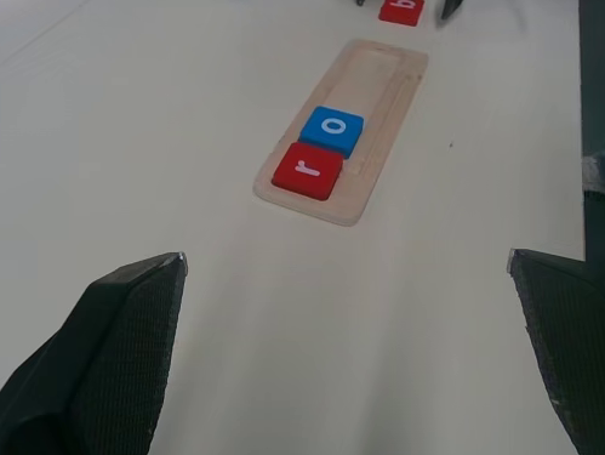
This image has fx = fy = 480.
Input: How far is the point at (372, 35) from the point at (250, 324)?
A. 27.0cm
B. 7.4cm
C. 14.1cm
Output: A
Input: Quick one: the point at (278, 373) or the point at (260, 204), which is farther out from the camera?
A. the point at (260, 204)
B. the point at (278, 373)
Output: A
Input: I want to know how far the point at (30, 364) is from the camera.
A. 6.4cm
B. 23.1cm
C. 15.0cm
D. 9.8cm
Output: A
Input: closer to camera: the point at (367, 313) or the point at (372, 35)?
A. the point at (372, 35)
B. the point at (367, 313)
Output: B
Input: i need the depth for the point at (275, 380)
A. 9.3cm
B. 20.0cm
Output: B
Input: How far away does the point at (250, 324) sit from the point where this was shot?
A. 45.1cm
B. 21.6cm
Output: B
